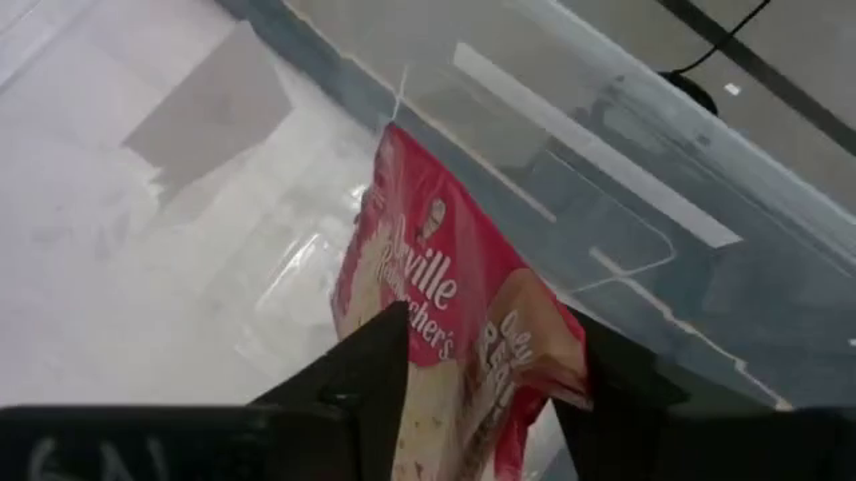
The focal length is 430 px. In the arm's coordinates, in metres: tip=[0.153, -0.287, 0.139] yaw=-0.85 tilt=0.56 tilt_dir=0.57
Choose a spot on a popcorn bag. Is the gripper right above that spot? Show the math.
Popcorn bag: at (498, 338)
Going straight down, the gripper lands at: (471, 316)
Gap right in the image ≈ 0.001 m
Gap up in the image ≈ -0.005 m
Image right, in the arm's axes = (cos(yaw), sin(yaw)) = (cos(-0.85), sin(-0.85)) = (0.660, -0.751)
Image up, in the arm's axes = (-sin(yaw), cos(yaw)) = (0.751, 0.660)
Move = gap right * image right + gap up * image up = 0.001 * (0.660, -0.751) + (-0.005) * (0.751, 0.660) = (-0.003, -0.004) m
New position = tip + move = (0.153, -0.287) + (-0.003, -0.004) = (0.150, -0.291) m
Length of the move = sqrt((-0.003)^2 + (-0.004)^2) = 0.005 m
Lined up (within 0.02 m)? 0.005 < 0.02, so yes
